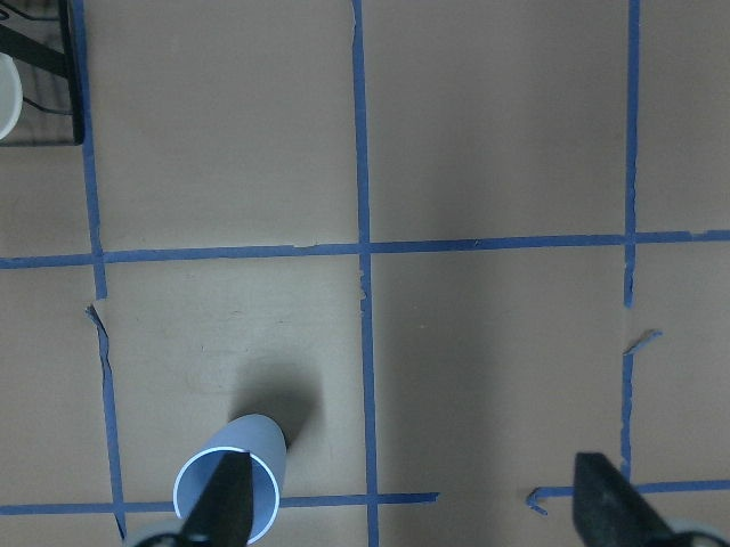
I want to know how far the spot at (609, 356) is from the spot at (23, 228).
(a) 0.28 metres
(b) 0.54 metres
(b)
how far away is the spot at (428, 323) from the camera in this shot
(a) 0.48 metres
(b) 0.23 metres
(a)
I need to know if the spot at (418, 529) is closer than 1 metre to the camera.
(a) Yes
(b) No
(a)
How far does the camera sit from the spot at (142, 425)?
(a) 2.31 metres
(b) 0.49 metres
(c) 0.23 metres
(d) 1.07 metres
(b)
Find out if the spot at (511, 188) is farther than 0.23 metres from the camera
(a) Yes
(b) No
(a)
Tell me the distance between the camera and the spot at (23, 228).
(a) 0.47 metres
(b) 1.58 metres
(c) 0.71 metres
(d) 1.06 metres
(a)
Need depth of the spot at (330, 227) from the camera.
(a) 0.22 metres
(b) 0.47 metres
(b)
